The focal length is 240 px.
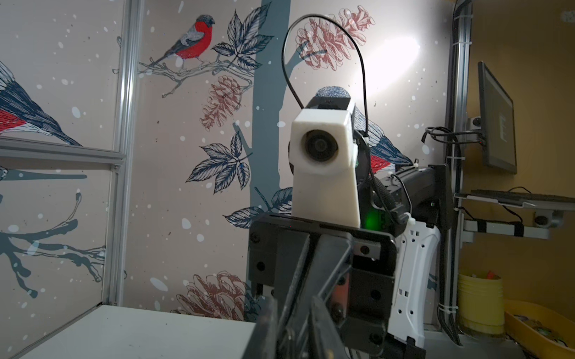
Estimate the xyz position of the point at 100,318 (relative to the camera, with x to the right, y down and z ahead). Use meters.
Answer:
(-0.500, 0.346, 0.666)

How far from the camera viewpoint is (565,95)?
715 mm

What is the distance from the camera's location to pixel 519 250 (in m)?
0.720

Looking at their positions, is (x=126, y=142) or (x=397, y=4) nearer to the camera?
(x=397, y=4)

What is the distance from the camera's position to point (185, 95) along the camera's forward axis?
29.53 inches

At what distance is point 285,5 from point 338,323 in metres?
0.796

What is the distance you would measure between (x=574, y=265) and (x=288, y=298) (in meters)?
1.060

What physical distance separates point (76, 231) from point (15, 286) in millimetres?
153

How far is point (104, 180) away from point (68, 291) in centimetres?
28.8

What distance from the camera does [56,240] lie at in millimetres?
618

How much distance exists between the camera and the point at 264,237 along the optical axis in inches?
6.76

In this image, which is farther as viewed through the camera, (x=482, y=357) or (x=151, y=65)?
(x=151, y=65)

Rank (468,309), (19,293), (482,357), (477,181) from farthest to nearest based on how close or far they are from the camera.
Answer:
(477,181) > (468,309) > (482,357) > (19,293)

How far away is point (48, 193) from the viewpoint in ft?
1.939

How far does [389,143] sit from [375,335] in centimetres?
63.5

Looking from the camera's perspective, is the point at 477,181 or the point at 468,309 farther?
the point at 477,181

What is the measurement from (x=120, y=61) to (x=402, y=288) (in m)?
0.952

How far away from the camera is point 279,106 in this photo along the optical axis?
718 mm

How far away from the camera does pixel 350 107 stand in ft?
0.452

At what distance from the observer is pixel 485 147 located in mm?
520

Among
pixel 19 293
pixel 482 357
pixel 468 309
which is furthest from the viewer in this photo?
pixel 468 309

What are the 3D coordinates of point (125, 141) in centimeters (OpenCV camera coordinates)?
(-50.8, -11.2, 75.9)

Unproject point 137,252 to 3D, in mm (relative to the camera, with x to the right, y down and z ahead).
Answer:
(-482, 217, 789)
